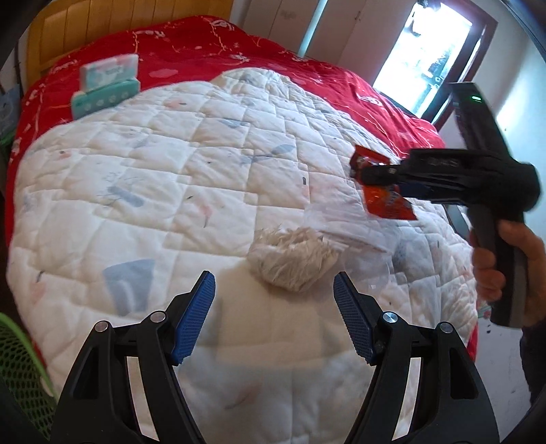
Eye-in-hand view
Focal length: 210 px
What depth would a depth sensor at the camera report for the surface at (347, 180) in inches?
11.9 inches.
Is the red bedspread located at (310, 71) farther from the camera than the surface at (413, 368), or is it the other way around?
The red bedspread located at (310, 71).
Find the distance between the crumpled white tissue wad located at (290, 263) and the camera. Report lengths in inches.
5.4 inches.
What distance is the surface at (97, 232) from the camera at in inches?
5.1 inches.
Determine whether the surface at (260, 44) is positioned farther from the camera than the surface at (312, 340).
Yep.
